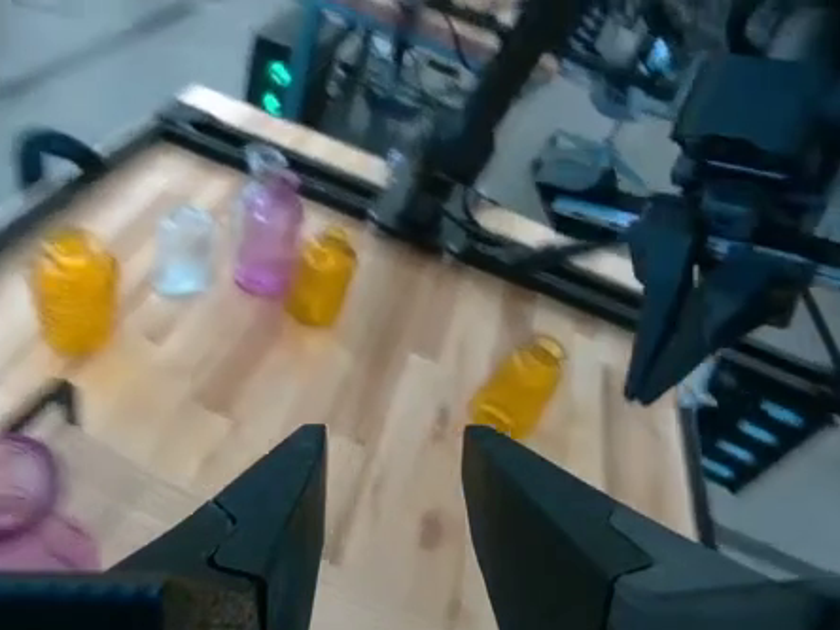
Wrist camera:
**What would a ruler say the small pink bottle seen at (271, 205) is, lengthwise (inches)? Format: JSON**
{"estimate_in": 6.1}

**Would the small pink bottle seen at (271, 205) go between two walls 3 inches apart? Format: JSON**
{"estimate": true}

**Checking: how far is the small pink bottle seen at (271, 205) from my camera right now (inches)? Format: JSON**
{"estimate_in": 23.8}

